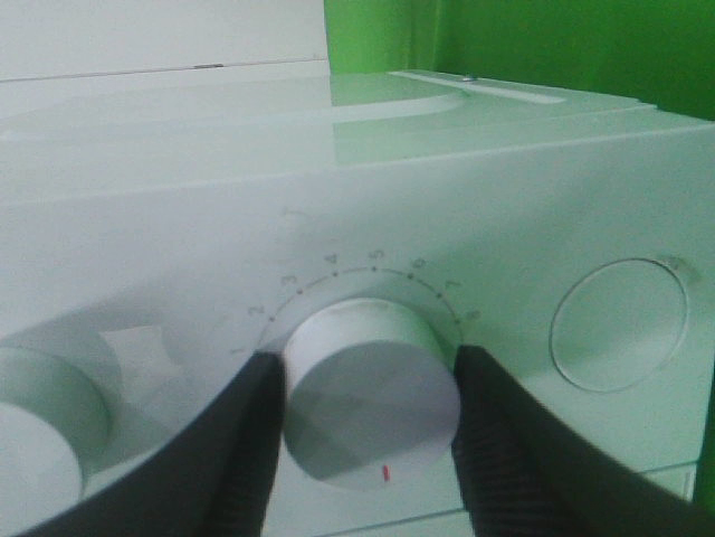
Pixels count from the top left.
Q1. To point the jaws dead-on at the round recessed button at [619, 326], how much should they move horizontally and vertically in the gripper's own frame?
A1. 6.2 centimeters right, 0.8 centimeters up

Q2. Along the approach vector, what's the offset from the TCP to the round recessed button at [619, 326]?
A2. 1.4 centimeters

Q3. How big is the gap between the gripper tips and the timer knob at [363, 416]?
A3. 1.3 centimeters

